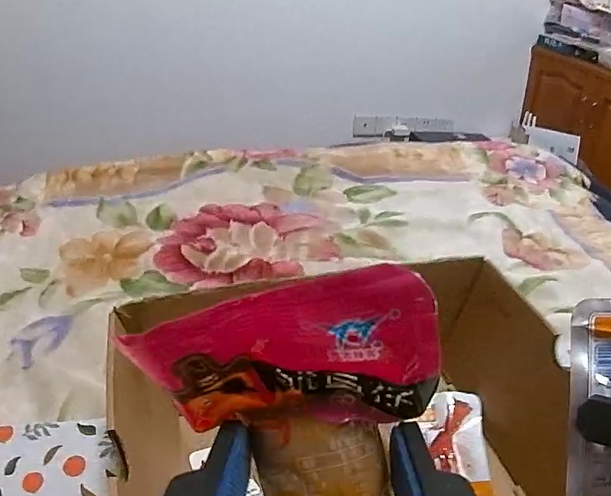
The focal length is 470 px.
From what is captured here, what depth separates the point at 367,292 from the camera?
99mm

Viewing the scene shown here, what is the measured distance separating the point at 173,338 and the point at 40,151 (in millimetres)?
1708

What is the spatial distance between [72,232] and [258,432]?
69.0cm

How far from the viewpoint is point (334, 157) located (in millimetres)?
895

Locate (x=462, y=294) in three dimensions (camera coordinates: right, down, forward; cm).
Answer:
(14.0, 3.9, 40.4)

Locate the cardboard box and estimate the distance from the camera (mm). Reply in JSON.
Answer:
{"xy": [519, 373], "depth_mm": 340}

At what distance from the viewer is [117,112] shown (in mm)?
1510

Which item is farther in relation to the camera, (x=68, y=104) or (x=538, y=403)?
(x=68, y=104)

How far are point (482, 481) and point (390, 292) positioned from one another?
11.86 inches

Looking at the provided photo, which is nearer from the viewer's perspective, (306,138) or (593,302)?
(593,302)

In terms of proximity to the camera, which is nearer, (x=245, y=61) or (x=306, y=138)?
(x=245, y=61)

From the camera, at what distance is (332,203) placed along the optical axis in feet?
2.63

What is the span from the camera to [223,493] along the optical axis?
0.09m

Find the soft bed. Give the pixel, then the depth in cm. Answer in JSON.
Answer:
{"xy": [251, 205], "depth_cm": 78.2}

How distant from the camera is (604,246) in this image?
73.9cm

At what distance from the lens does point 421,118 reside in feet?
5.97

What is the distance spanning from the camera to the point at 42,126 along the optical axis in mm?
1446

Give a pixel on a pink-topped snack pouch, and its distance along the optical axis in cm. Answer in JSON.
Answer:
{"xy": [305, 366], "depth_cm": 10.5}

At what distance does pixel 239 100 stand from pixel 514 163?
1.00m

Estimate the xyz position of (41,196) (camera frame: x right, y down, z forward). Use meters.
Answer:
(-0.476, -0.108, 0.757)
